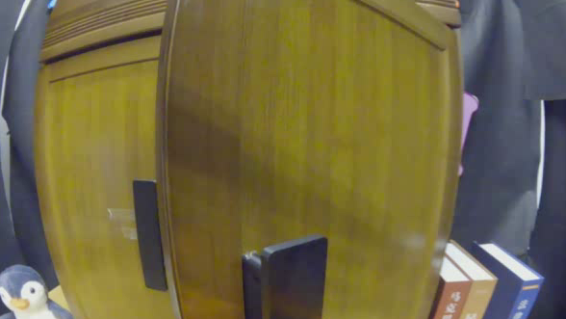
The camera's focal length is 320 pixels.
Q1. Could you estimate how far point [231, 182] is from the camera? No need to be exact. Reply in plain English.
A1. Around 15 centimetres.

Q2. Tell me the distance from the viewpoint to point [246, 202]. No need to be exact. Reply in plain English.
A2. 15 centimetres, roughly.

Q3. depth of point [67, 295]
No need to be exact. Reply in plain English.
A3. 38 centimetres or so.

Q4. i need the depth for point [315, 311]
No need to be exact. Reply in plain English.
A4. Point [315, 311] sits about 12 centimetres away.

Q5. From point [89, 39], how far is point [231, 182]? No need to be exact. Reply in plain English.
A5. About 35 centimetres, straight-line.

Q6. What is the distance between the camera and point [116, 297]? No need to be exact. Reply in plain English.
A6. The depth is 36 centimetres.

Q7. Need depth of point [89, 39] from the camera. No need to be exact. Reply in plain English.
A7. It's roughly 32 centimetres from the lens.

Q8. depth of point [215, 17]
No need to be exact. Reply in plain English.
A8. The camera is 13 centimetres from point [215, 17].

